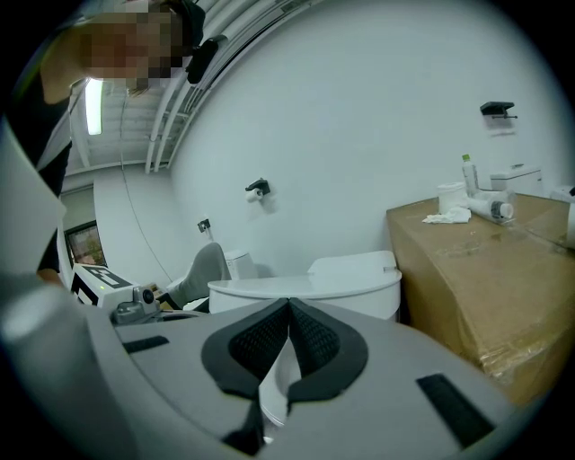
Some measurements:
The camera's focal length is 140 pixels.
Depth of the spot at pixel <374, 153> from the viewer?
607 mm

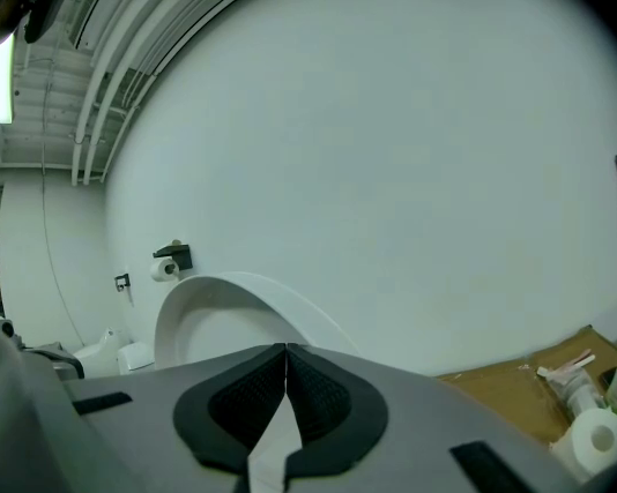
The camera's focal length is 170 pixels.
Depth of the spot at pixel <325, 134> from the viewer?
383 mm

